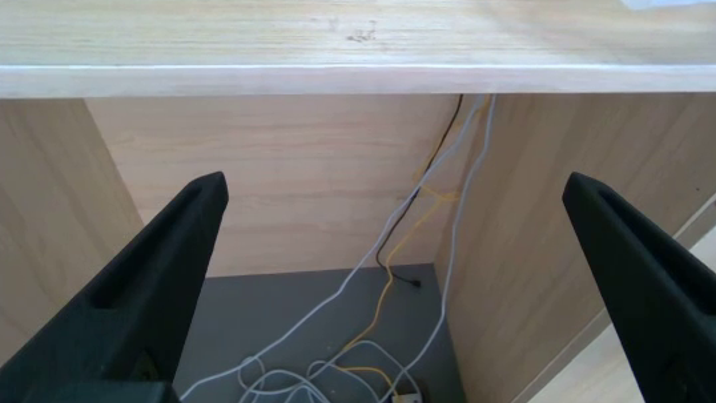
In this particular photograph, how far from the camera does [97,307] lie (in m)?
0.08

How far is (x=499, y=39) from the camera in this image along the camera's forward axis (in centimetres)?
25.9

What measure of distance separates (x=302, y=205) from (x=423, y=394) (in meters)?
0.54

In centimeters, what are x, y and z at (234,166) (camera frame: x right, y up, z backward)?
(-25.7, 7.2, -92.8)

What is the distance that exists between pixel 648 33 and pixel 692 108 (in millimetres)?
206

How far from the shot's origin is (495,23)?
0.27m

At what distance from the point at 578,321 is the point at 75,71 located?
0.64 meters

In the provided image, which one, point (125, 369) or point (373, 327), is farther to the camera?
point (373, 327)

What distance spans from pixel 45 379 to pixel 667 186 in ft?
1.74

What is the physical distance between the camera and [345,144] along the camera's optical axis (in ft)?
2.98

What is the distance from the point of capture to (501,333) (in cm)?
84.9

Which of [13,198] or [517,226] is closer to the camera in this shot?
[13,198]

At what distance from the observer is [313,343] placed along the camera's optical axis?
110.7 cm

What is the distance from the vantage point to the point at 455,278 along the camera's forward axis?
42.59 inches

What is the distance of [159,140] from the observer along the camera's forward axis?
33.77 inches

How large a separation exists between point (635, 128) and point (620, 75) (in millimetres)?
300

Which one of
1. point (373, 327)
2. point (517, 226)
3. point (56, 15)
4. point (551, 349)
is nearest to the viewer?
point (56, 15)

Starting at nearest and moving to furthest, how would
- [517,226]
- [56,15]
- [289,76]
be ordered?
[289,76] < [56,15] < [517,226]

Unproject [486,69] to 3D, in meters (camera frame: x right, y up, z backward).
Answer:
(0.068, 0.069, -0.229)

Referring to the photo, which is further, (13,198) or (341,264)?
(341,264)

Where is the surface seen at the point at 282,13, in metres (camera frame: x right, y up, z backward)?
(-0.047, 0.117, -0.275)

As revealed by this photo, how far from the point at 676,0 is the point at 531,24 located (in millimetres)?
80

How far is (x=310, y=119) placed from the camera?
85.7 cm
